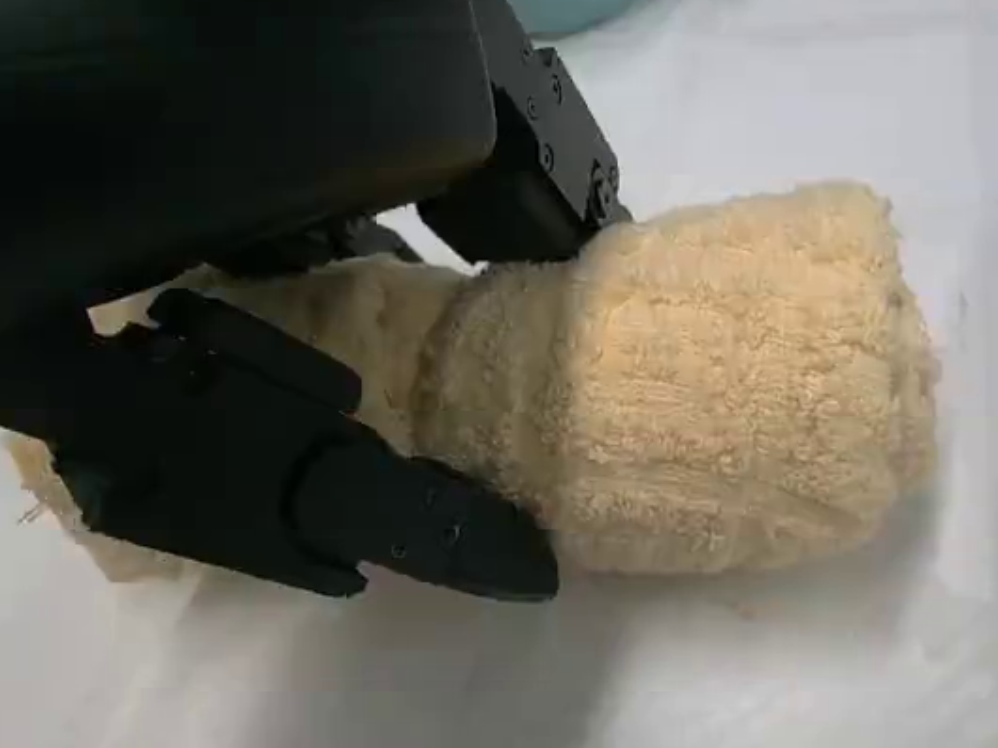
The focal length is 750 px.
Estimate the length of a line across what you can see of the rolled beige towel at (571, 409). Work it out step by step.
Real span ~ 5.3 cm
Edge pixels: (551, 266), (594, 569)
Apparent span = sqrt((594 - 551)**2 + (569 - 266)**2) = 306 px
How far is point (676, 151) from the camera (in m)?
0.23
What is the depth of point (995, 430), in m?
0.14
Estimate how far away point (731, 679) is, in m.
0.13
